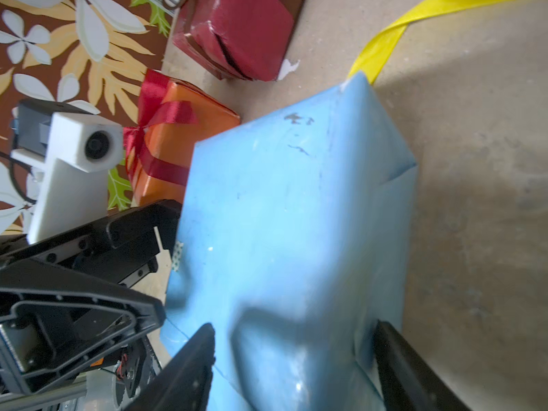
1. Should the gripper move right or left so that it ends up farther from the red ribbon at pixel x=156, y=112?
right
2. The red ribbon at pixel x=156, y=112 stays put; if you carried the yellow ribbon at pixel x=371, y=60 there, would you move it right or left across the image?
left
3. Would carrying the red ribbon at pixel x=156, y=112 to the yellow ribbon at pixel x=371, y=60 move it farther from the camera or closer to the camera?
closer
